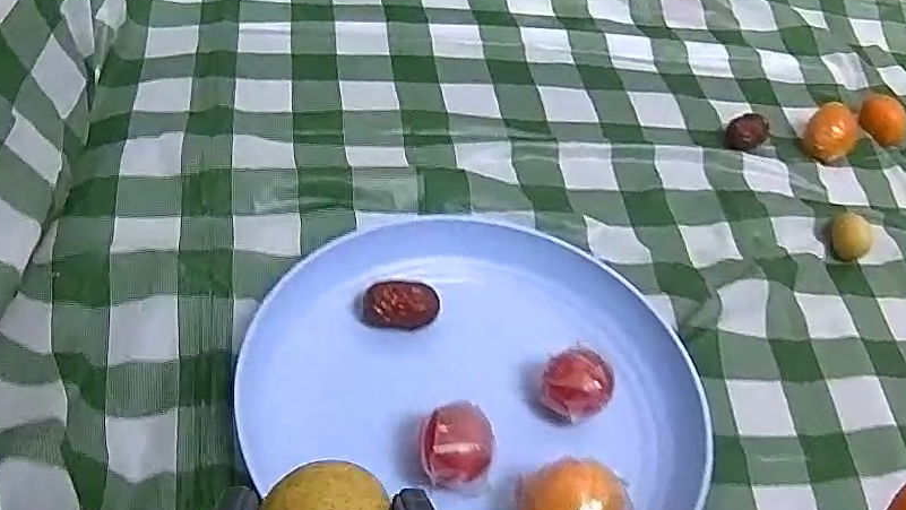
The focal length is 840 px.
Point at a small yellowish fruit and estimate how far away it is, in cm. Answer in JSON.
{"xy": [850, 236], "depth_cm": 41.4}
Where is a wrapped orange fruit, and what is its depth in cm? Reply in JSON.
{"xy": [576, 506], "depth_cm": 29.0}
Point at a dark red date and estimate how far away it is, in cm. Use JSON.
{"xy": [403, 304], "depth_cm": 36.4}
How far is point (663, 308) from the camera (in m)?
0.391
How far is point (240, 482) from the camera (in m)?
0.313
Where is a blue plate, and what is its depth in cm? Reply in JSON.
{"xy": [310, 330], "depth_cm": 36.0}
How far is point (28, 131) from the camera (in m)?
0.349
